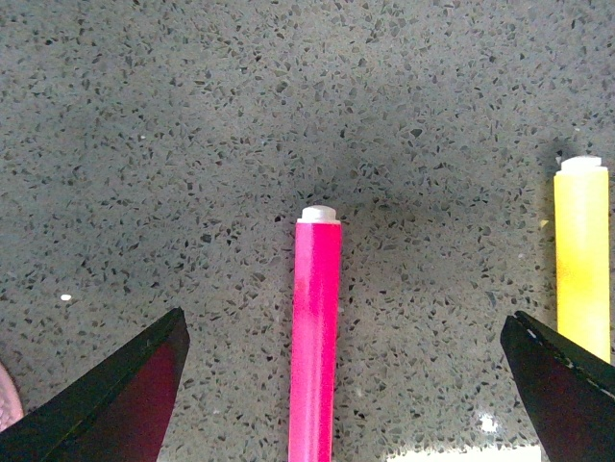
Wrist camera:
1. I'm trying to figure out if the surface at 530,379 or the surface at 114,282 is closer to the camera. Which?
The surface at 530,379 is closer to the camera.
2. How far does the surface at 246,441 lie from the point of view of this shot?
Maybe 13.7 cm.
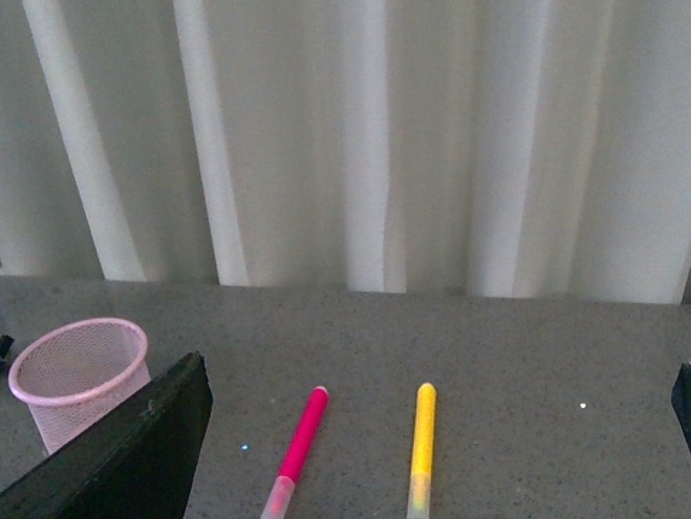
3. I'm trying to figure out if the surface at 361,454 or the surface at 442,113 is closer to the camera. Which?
The surface at 361,454 is closer to the camera.
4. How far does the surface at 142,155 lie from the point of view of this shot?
Maybe 64.0 cm.
